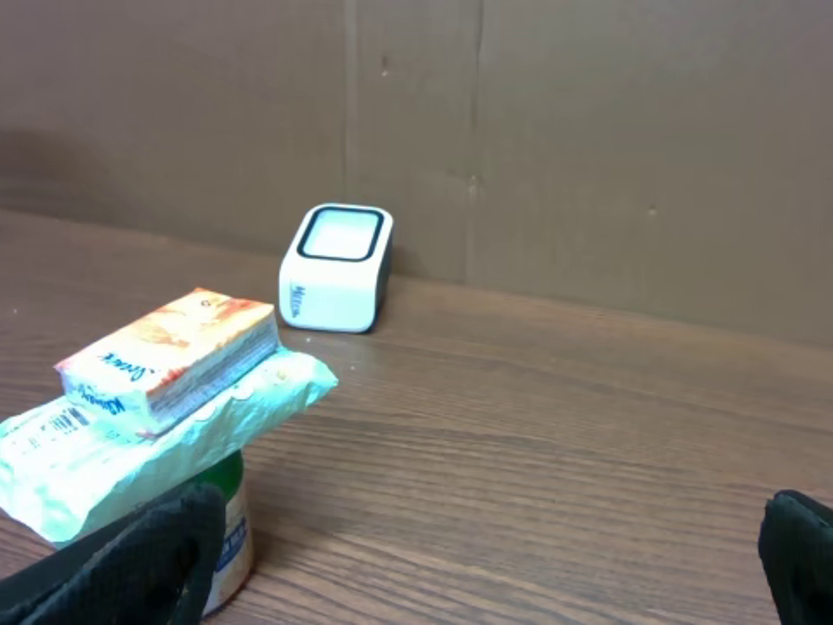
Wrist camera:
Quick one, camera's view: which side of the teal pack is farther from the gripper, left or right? left
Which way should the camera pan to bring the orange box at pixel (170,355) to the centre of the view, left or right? left
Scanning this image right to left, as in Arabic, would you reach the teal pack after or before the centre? after
